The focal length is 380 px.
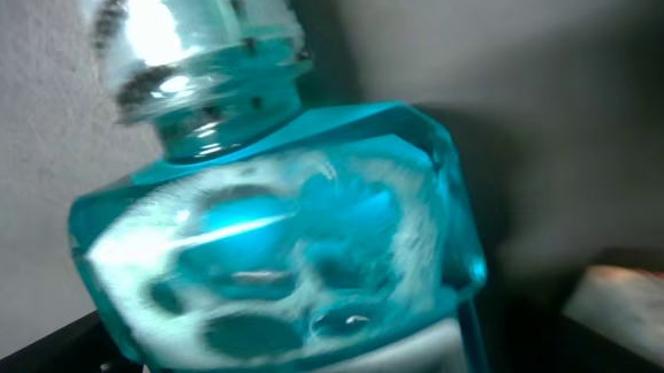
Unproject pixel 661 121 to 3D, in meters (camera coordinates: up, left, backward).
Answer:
(0.014, -0.073, -0.084)

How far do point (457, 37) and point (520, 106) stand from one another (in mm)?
21

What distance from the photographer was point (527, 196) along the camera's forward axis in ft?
0.296

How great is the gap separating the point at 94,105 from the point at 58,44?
15 millimetres

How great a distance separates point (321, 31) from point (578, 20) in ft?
0.178

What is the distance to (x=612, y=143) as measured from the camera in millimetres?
86

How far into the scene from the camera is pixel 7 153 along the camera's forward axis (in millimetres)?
92

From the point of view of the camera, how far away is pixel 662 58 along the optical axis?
0.263 ft

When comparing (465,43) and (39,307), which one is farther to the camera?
(39,307)

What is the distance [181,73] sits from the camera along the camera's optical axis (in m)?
0.069

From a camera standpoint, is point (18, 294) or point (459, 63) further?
point (18, 294)

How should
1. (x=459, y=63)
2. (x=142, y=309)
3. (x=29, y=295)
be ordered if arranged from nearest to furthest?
1. (x=142, y=309)
2. (x=459, y=63)
3. (x=29, y=295)

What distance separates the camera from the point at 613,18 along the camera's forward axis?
0.257 feet

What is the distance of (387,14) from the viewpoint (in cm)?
7.9

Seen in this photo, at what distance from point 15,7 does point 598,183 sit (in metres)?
0.141

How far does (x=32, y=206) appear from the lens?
0.315ft

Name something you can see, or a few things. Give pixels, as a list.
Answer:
- teal mouthwash bottle (287,242)

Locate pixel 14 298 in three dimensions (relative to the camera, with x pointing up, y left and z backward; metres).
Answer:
(-0.032, 0.091, -0.104)
